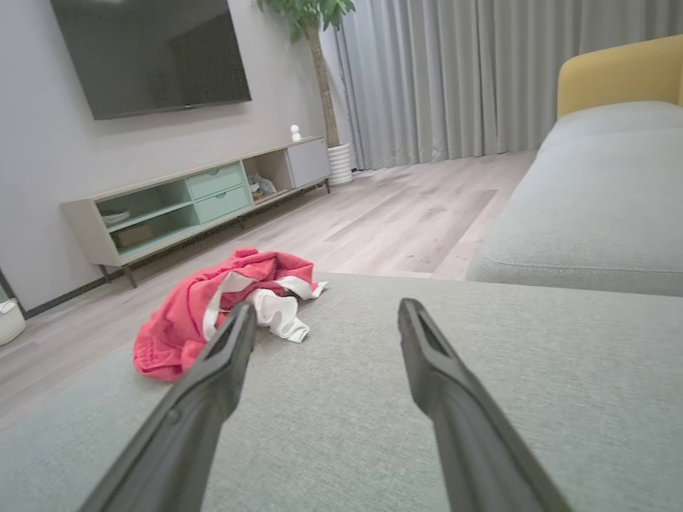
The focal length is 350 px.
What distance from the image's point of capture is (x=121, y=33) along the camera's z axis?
1968mm

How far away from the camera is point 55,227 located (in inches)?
70.62

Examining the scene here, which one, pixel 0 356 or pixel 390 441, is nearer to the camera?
pixel 390 441

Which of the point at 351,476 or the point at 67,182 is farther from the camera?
the point at 67,182

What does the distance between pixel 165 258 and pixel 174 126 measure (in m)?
0.880

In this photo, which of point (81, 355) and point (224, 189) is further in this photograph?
point (224, 189)

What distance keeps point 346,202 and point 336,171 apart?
76.0cm

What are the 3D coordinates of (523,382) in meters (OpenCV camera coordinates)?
(0.131, 0.091, 0.253)

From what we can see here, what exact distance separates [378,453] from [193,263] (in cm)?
202.8

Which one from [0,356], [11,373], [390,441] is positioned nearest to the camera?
[390,441]

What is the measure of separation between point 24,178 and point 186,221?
0.823 metres

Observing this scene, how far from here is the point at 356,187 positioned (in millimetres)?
3246

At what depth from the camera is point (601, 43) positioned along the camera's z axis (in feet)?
9.038

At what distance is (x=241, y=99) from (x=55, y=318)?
194.4 centimetres

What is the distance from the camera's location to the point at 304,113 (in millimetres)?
3413

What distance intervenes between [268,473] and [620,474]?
0.677 ft

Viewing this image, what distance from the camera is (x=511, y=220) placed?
667 millimetres

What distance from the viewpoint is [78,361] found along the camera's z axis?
1.195 metres

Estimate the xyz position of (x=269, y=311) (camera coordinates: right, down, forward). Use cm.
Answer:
(-7.7, 6.0, 36.9)

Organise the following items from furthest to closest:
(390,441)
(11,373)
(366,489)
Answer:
1. (11,373)
2. (390,441)
3. (366,489)

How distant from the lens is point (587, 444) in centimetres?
19.8

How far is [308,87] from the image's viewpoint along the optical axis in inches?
135.34

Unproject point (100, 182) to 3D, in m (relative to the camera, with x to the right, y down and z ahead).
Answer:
(-1.391, -0.428, 1.978)
